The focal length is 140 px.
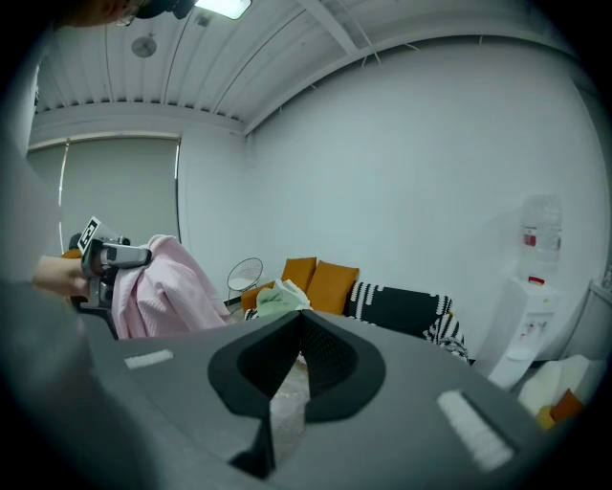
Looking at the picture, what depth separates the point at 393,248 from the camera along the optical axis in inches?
45.03

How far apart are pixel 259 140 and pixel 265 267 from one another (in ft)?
7.350

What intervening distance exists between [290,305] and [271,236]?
1.181 m

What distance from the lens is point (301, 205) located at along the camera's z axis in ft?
5.741

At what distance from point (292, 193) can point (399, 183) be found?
1.250 meters

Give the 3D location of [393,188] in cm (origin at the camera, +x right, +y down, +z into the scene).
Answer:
(75.4, -45.6, 107.8)

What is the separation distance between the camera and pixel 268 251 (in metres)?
2.267

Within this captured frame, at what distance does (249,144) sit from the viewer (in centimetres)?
235.9

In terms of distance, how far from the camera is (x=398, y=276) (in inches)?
44.52

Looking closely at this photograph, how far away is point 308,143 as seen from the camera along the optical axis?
157.4cm

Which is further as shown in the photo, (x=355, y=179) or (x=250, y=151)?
(x=250, y=151)

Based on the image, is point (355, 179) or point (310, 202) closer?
point (355, 179)

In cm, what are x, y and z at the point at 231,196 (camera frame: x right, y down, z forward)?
(-125.6, -77.3, 227.6)

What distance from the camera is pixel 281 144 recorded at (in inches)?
73.23

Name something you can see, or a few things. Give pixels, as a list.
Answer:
- pink cloth (163,288)

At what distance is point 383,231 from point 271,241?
1.588 metres

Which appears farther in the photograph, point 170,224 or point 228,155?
point 228,155

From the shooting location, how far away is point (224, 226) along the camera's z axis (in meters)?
2.200
